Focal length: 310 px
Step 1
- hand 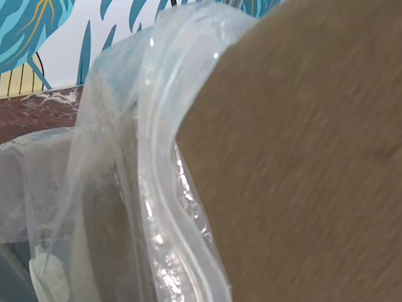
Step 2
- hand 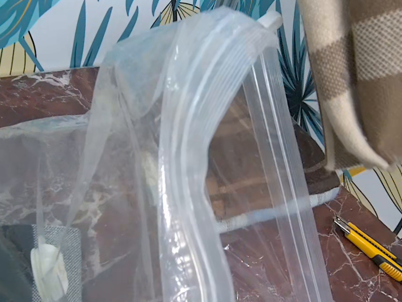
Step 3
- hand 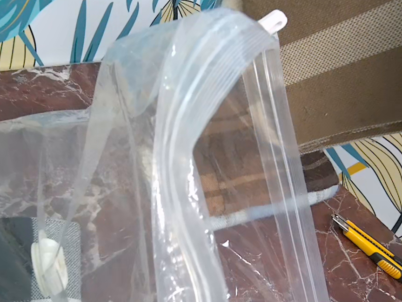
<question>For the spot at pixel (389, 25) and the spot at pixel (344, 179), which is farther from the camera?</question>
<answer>the spot at pixel (344, 179)</answer>
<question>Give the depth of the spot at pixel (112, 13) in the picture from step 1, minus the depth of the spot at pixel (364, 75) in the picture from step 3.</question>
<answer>31.9 centimetres</answer>
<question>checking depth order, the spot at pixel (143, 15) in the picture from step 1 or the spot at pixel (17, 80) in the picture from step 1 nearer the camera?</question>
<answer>the spot at pixel (17, 80) in the picture from step 1</answer>
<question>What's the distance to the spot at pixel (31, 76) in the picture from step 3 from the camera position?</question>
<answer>50.0 centimetres</answer>
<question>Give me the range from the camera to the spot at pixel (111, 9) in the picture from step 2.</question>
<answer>59.7 centimetres</answer>
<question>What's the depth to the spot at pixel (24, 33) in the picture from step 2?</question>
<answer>50.8 centimetres</answer>
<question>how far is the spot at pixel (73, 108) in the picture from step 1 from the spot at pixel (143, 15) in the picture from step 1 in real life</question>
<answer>23.5 centimetres</answer>
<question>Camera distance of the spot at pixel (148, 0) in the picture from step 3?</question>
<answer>64.8 centimetres</answer>
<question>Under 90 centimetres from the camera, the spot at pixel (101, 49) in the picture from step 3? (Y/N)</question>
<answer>Y</answer>
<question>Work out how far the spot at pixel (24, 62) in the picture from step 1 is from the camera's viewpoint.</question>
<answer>52.2 centimetres</answer>
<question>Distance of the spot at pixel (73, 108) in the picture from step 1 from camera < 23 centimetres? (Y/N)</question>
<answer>N</answer>
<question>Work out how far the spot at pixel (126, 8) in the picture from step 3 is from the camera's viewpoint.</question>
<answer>62.2 centimetres</answer>
